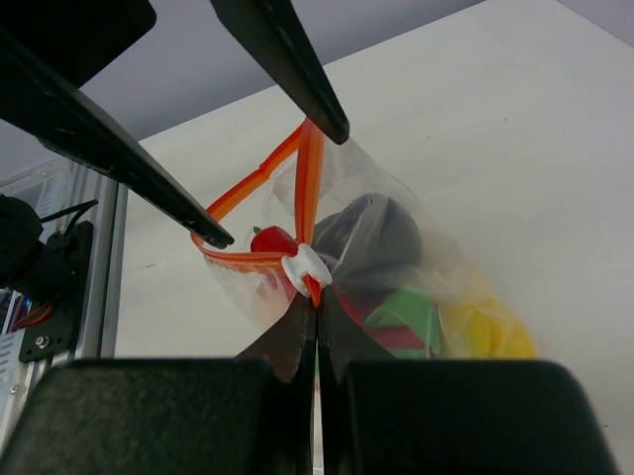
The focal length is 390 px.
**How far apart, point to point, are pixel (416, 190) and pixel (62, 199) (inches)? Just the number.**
21.7

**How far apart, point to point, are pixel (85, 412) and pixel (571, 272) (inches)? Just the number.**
15.5

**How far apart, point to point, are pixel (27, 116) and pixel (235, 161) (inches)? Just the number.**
18.8

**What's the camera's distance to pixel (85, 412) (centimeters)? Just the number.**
3.1

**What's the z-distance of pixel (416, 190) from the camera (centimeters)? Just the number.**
43.9

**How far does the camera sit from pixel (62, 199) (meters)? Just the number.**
0.615

